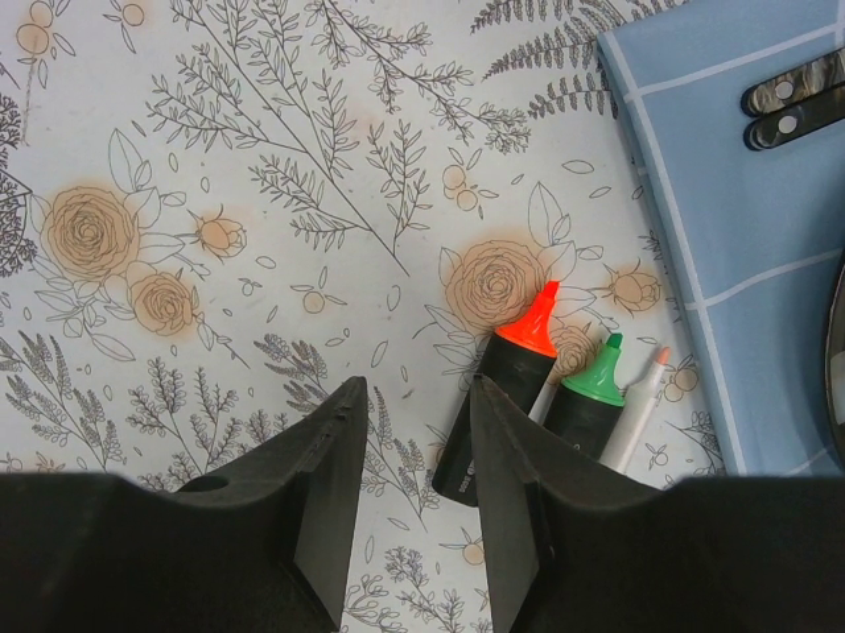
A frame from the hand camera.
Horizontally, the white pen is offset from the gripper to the right.
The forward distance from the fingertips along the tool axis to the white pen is 3.3 cm.
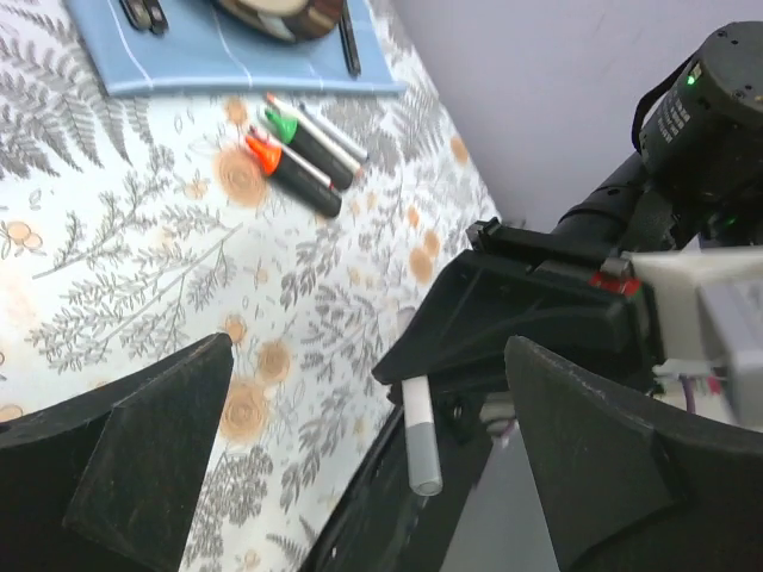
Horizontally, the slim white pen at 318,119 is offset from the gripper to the left.
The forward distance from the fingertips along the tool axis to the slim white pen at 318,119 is 31.8 cm.
